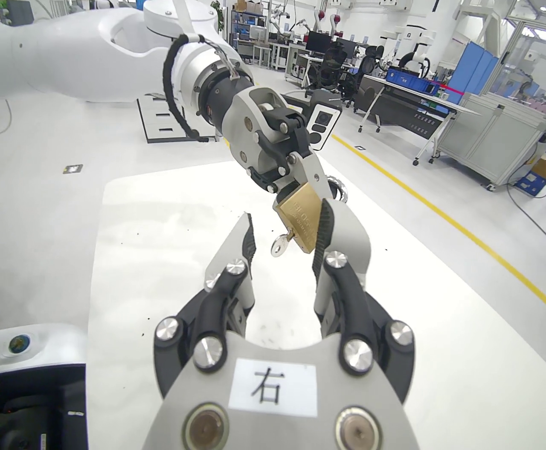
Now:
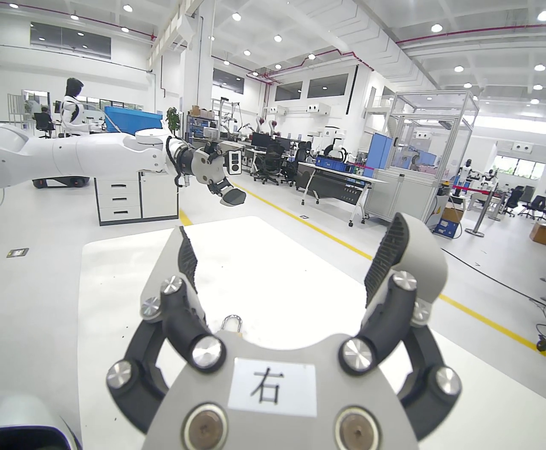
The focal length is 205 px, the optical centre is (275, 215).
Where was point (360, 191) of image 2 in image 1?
[438, 122]
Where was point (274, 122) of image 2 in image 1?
[336, 18]
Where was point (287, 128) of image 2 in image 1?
[352, 26]
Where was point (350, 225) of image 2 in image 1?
[415, 163]
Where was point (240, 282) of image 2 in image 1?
[298, 260]
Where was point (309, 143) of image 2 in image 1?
[380, 48]
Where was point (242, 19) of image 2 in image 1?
out of view
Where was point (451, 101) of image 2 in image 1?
out of view
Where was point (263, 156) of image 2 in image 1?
[319, 65]
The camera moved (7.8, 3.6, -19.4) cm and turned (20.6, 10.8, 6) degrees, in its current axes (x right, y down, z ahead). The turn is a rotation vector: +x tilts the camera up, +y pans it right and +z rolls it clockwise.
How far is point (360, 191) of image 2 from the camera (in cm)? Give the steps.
In image 1: (438, 122)
Lens distortion: too large to triangulate
Depth: about 328.8 cm
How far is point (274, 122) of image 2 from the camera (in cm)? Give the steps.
In image 1: (336, 18)
Lens distortion: too large to triangulate
Depth: about 668.0 cm
